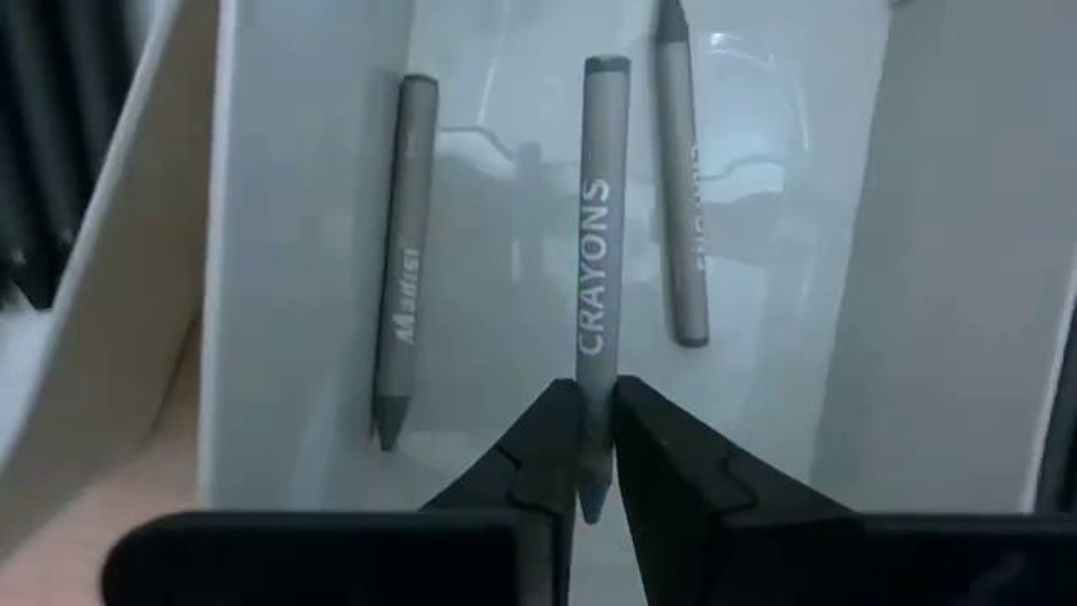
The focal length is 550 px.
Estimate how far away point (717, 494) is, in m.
0.062
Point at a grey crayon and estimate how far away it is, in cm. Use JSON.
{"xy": [593, 268], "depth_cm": 9.3}
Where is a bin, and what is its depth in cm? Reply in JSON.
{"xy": [791, 201], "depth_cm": 14.9}
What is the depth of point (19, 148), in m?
0.112
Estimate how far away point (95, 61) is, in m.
0.112
